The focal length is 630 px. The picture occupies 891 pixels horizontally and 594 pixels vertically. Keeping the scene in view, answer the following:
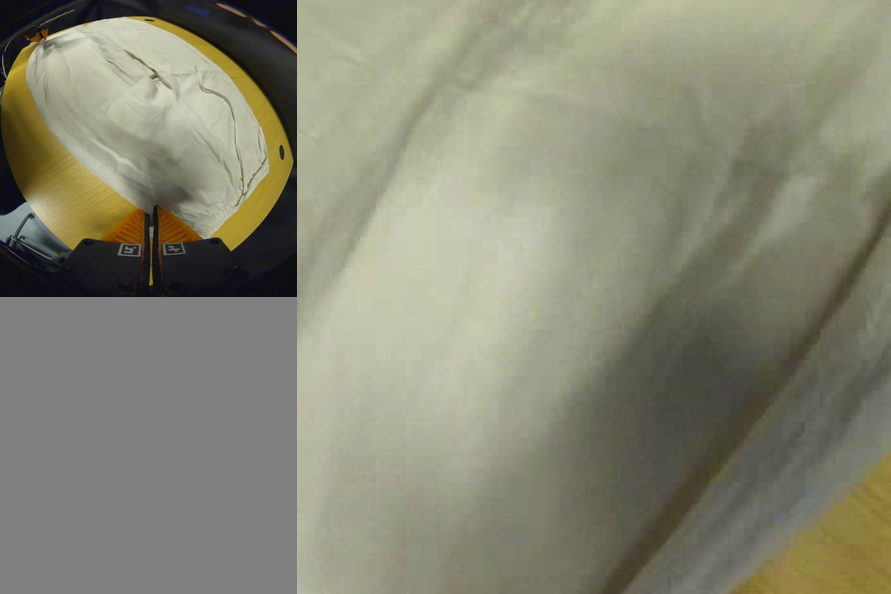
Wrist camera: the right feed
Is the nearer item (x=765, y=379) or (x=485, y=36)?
(x=765, y=379)

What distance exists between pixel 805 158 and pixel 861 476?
0.311ft

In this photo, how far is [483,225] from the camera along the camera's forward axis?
160 mm

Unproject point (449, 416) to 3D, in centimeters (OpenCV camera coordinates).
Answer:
(-3.6, 3.3, 14.8)

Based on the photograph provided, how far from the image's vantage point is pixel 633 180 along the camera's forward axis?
0.523ft

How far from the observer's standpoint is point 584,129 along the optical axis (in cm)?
16.5

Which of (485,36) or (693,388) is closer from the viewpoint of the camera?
(693,388)

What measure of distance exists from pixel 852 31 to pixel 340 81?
165 mm

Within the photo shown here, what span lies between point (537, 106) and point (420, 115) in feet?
0.113

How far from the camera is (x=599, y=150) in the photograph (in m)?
0.163

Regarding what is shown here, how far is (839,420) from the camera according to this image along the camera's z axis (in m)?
0.137

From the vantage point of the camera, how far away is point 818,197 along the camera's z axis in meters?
0.154

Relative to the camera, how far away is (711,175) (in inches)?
6.23

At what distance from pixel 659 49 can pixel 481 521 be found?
6.33 inches

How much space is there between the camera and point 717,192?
0.157 m

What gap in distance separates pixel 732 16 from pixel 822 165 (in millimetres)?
68

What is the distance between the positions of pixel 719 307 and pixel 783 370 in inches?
0.91

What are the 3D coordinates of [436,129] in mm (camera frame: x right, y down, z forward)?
(-44, -57, 170)

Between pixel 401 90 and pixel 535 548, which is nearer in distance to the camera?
pixel 535 548

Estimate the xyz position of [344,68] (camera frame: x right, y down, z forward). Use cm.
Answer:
(-8.1, -9.5, 18.7)

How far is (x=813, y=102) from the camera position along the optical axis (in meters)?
0.163
